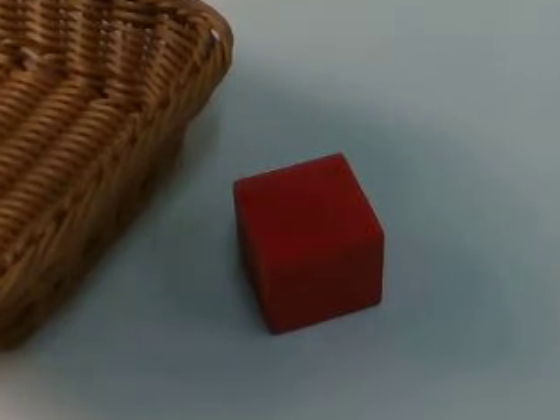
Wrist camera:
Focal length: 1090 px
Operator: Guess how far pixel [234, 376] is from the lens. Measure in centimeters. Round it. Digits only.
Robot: 45
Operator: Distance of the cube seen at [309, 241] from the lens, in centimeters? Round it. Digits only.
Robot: 43
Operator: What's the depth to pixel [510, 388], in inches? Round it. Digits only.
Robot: 17
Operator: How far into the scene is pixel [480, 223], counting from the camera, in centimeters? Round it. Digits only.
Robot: 50
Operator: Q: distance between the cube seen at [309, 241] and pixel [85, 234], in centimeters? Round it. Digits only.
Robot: 9
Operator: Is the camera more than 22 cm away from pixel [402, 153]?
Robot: Yes.
